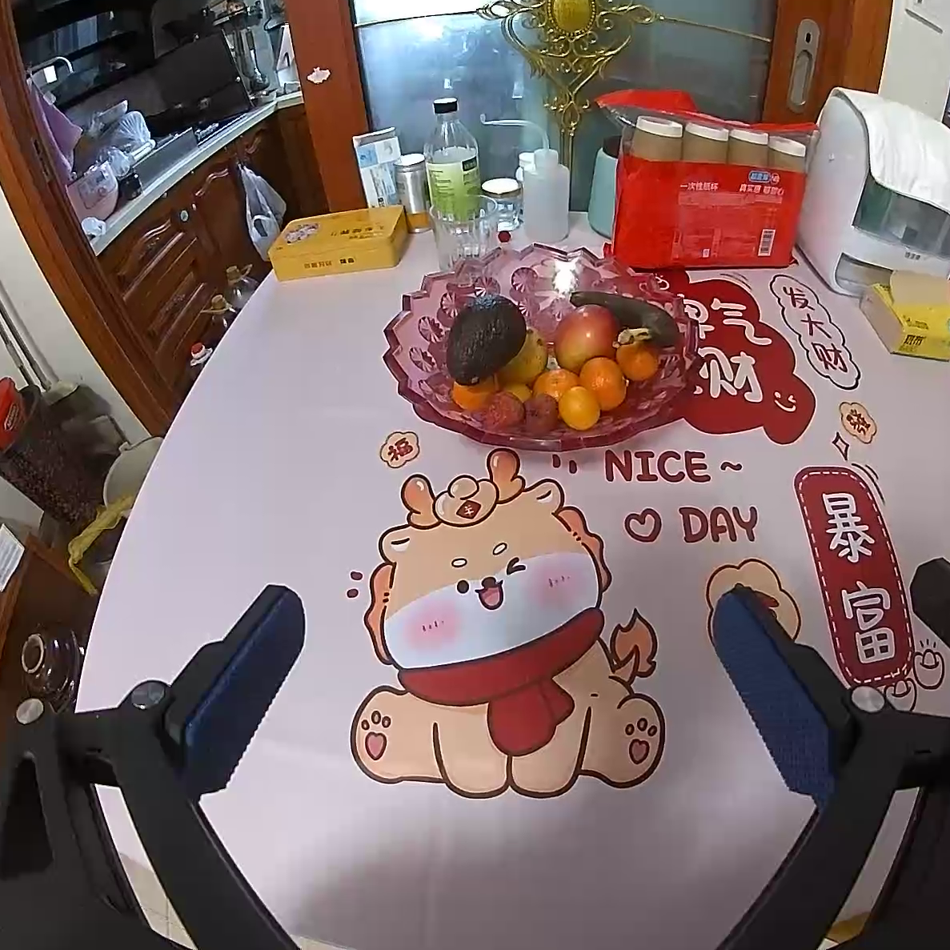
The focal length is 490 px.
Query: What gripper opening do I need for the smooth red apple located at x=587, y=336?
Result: 6.0 cm
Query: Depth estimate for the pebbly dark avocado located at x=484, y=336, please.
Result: 35.1 cm
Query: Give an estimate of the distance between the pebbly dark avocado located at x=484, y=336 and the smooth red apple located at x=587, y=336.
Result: 11.1 cm
